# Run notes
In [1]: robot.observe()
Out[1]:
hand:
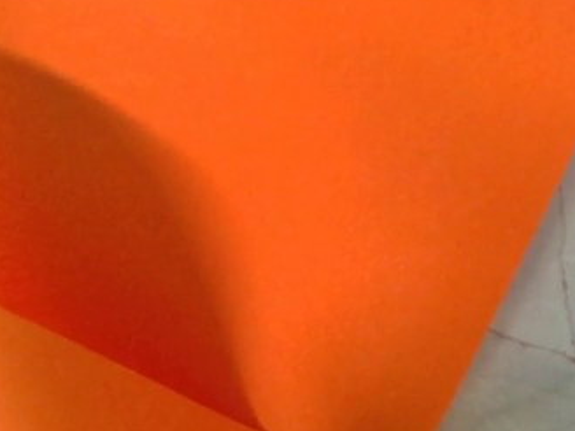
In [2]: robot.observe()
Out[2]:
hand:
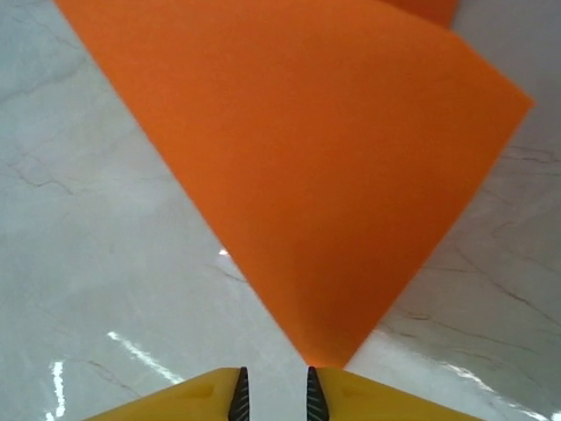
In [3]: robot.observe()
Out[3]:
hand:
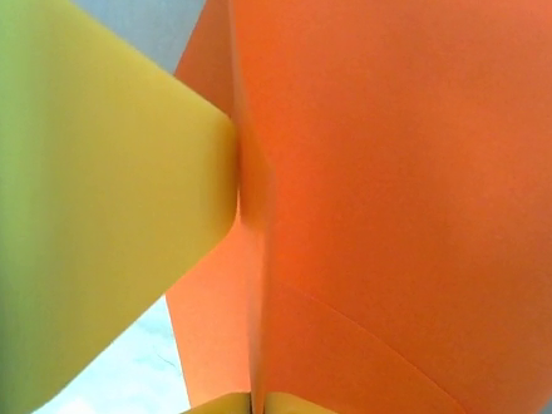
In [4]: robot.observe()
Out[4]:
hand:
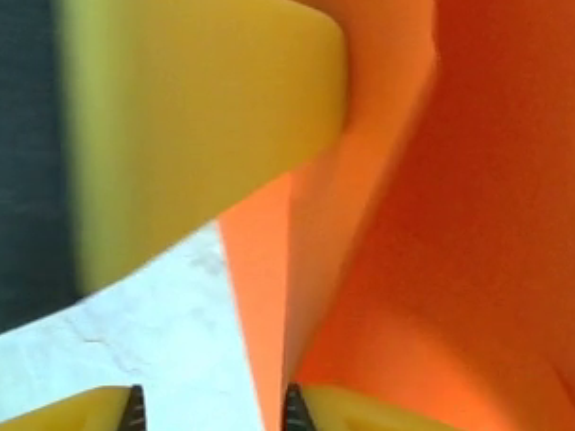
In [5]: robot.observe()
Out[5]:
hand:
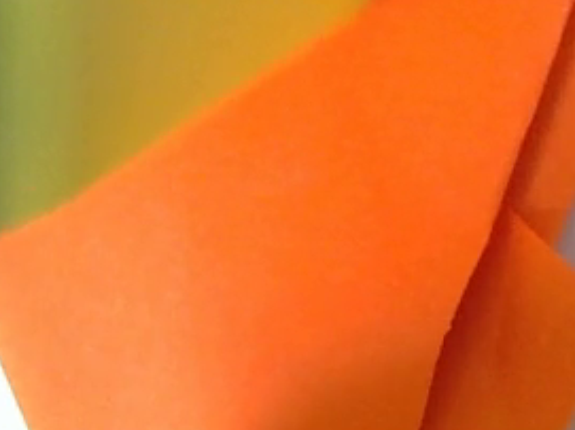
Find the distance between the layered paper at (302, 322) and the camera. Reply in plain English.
Maybe 8 cm.
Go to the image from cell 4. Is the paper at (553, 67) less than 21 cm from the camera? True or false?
true
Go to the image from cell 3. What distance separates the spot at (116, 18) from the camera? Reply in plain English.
That's 12 cm.
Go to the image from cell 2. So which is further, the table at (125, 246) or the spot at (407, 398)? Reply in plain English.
The table at (125, 246) is further.
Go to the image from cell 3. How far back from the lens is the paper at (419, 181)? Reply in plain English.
Its depth is about 9 cm.
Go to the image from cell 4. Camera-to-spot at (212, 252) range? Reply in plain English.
15 cm, roughly.
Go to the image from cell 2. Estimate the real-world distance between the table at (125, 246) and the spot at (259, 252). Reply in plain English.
About 5 cm, straight-line.
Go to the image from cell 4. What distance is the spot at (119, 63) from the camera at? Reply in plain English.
7 cm, roughly.
